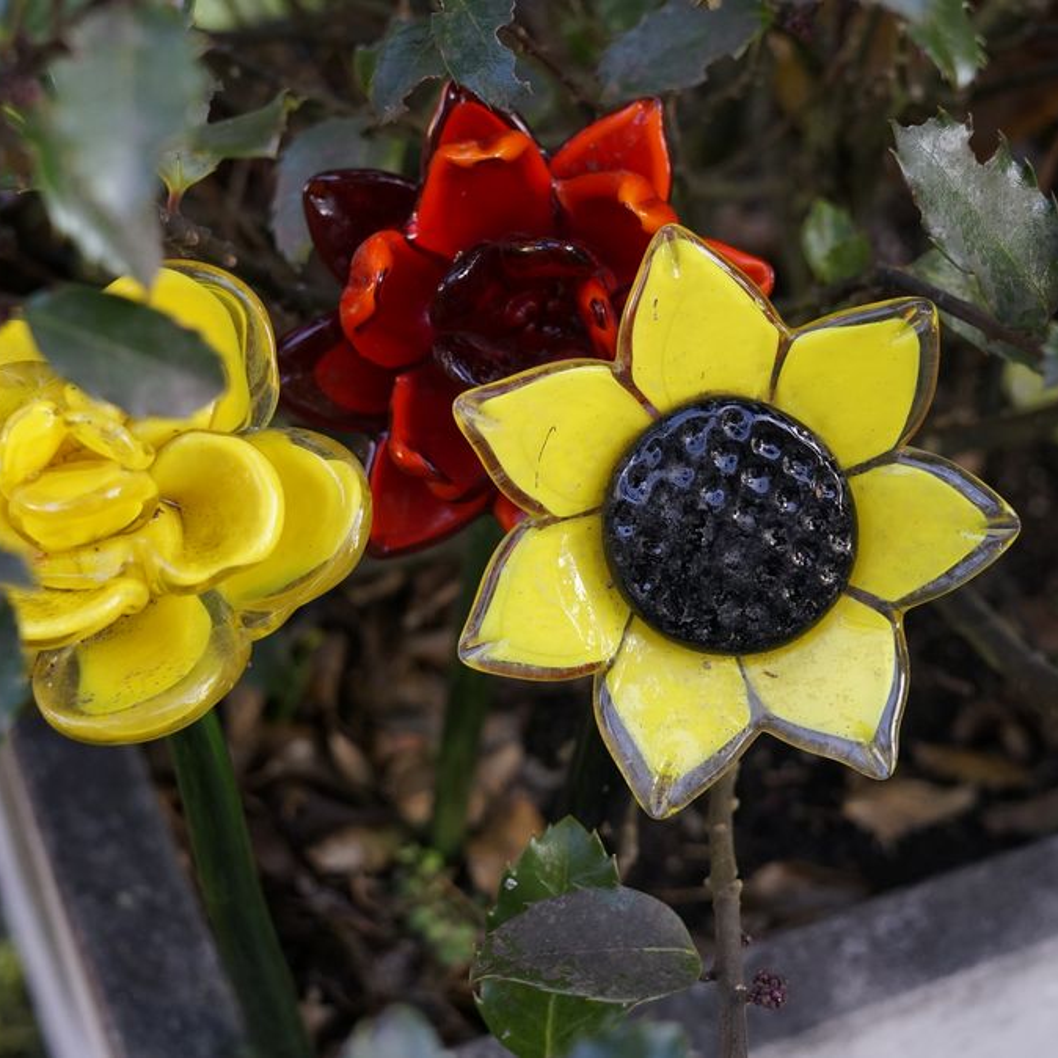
Tell me the distance between the camera and the yellow glass flower at (x=726, y=526). I need it in meters.
0.380
Tell me how far it is between the textured black disc at (x=729, y=526) and the yellow petal at (x=143, y=672). I need it in meters.
0.102
Camera distance of the red glass flower at (x=471, y=292) in meters?
0.397
Tell me if pixel (x=349, y=663) is nearer to the camera than 1.5 meters.
Yes
is the textured black disc further away than 0.2 meters from cam
Yes
